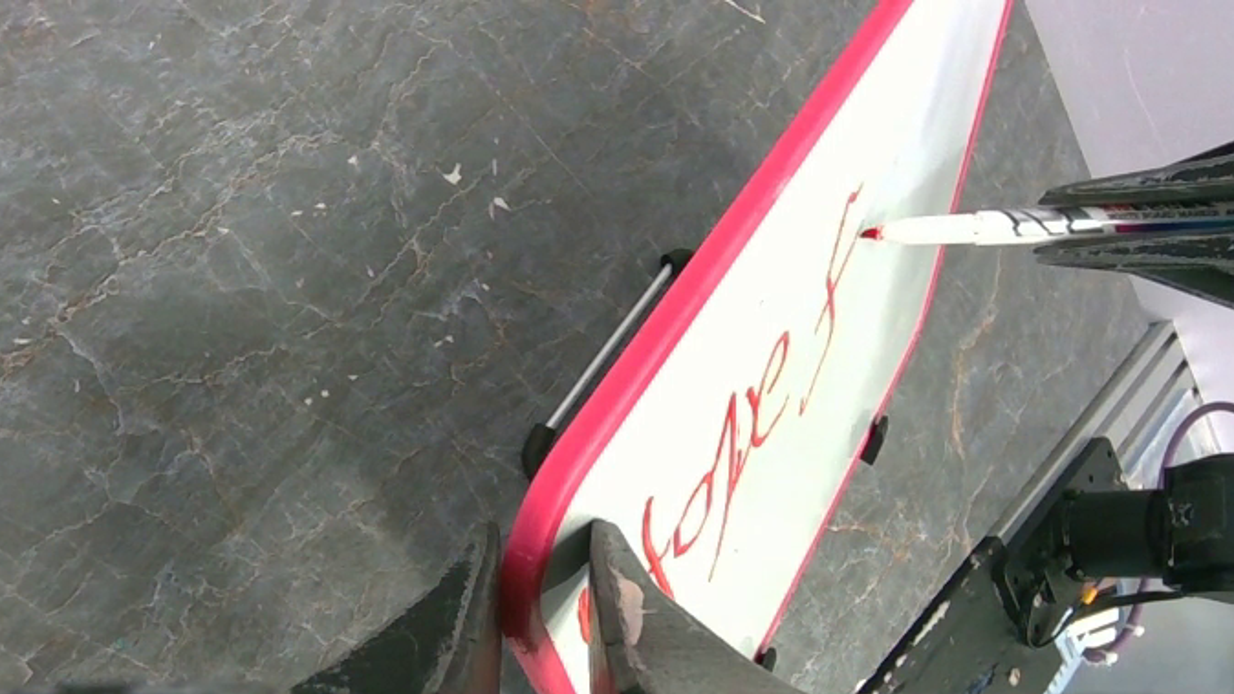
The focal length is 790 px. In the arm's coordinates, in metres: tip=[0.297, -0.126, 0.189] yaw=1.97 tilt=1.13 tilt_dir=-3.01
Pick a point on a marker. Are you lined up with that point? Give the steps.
Marker: at (1024, 224)
Spot straight below the gripper: (316, 562)
Offset right in the picture ~ 0.154 m
Offset up in the picture ~ 0.095 m
Picture right, in the arm's axes = (cos(yaw), sin(yaw)) = (cos(1.97), sin(1.97)) = (-0.389, 0.921)
Picture up, in the arm's axes = (-sin(yaw), cos(yaw)) = (-0.921, -0.389)
Move = offset right * picture right + offset up * picture up = 0.154 * (-0.389, 0.921) + 0.095 * (-0.921, -0.389) = (-0.147, 0.105) m
Target = tip + move = (0.297, -0.126) + (-0.147, 0.105) = (0.150, -0.021) m
Length of the move = sqrt((-0.147)**2 + 0.105**2) = 0.181 m
Lined up (within 0.02 m)? 0.181 >= 0.02, so no
